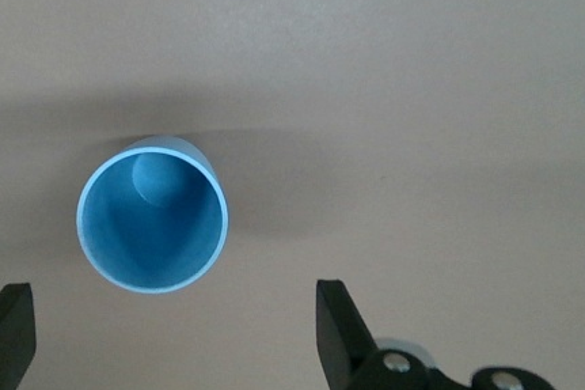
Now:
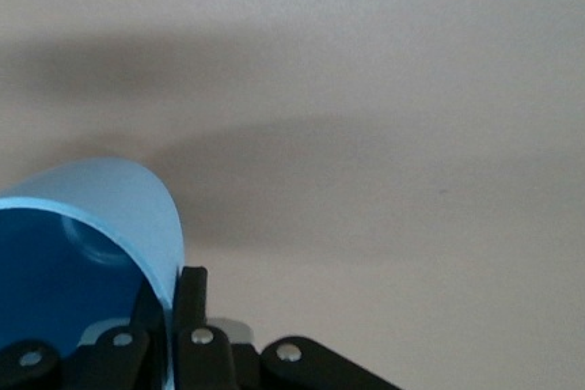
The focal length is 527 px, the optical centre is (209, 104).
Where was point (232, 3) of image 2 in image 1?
[233, 39]
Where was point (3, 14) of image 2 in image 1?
[72, 44]
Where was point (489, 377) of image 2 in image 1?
[420, 319]
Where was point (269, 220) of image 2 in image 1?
[257, 196]
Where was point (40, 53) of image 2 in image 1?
[96, 72]
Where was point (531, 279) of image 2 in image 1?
[447, 243]
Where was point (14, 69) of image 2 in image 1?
[77, 83]
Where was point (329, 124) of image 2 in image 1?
[299, 125]
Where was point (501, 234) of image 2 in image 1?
[424, 208]
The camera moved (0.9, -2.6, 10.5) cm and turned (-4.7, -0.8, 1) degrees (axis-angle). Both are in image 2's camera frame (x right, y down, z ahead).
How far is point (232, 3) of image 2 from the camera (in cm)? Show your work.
In image 1: (233, 39)
Lens distortion: small
Corrected for the turn = (233, 39) rotated by (4.7, 0.8, -1) degrees = (239, -6)
Parallax in y = -6 - 3 = -9 px, too small to triangulate
Depth ≈ 24.5 cm
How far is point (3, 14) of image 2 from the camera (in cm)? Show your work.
In image 1: (72, 44)
Lens distortion: small
Corrected for the turn = (72, 44) rotated by (4.7, 0.8, -1) degrees = (77, 2)
Parallax in x = 77 - 3 = 74 px
Pixels from centre = 77 - 209 = -132 px
Depth = (focal length · move right - pixels from centre · move ahead) / parallax = (527 · 0.9 - (-132) · 10.5) / 74 = (474.3 - (-1386)) / 74 = 1860.3 / 74 = 25.1 cm
